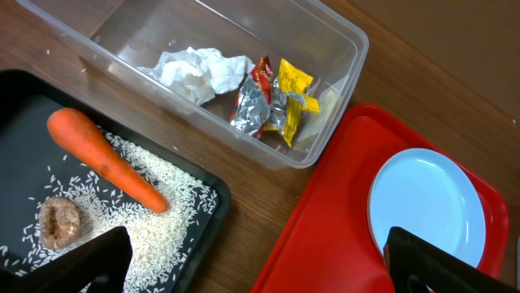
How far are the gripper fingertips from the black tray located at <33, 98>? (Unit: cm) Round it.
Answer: around 34 centimetres
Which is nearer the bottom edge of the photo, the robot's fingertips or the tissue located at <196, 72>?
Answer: the robot's fingertips
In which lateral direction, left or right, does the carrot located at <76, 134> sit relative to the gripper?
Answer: left
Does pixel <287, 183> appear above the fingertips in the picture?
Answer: yes
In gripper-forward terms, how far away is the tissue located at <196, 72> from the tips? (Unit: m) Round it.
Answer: around 0.22 metres
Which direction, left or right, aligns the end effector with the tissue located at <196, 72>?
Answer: left
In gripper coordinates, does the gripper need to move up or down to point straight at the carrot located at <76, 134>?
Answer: down
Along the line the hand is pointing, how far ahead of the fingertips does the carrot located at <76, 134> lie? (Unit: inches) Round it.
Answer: around 7 inches
